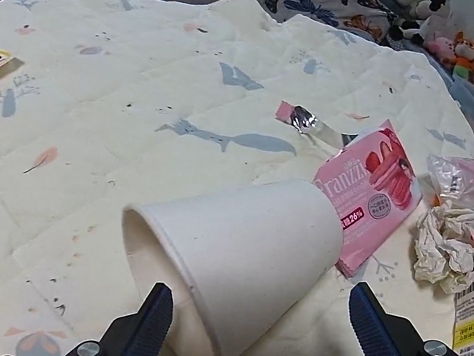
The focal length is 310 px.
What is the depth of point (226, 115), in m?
0.242
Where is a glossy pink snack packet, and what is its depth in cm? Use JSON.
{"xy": [371, 185], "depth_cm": 19.8}
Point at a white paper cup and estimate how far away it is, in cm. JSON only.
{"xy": [235, 257], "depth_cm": 10.4}
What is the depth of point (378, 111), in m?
0.335
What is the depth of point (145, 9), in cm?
32.6
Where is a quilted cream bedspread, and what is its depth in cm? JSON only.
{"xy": [37, 179], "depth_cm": 15.8}
